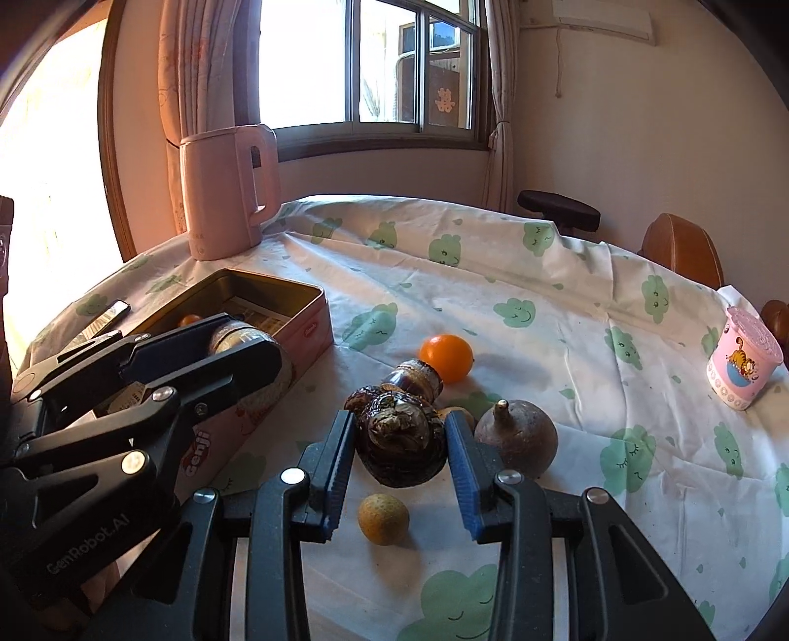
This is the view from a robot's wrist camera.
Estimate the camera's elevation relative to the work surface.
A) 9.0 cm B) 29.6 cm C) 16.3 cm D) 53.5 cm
C) 16.3 cm
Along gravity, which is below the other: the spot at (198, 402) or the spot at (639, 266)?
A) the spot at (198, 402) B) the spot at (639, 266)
B) the spot at (639, 266)
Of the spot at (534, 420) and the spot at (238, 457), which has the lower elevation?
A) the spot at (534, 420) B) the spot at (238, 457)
B) the spot at (238, 457)
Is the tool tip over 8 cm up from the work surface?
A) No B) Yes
A) No
